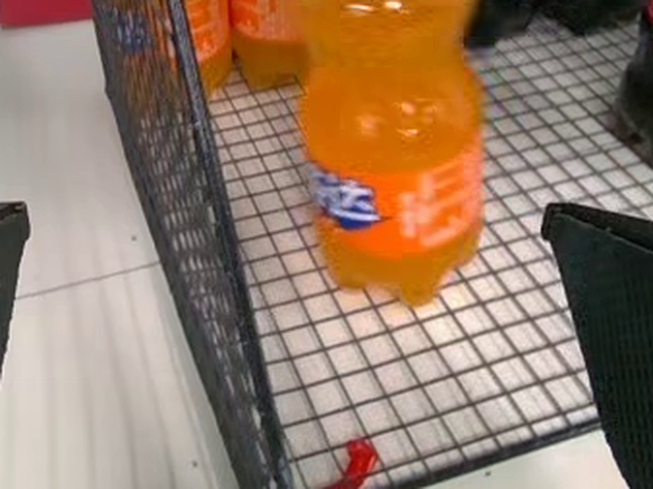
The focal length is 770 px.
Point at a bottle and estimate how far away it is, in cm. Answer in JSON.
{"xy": [391, 143], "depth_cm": 23.7}
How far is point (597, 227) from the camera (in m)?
0.090
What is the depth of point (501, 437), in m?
0.243
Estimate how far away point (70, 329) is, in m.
0.293
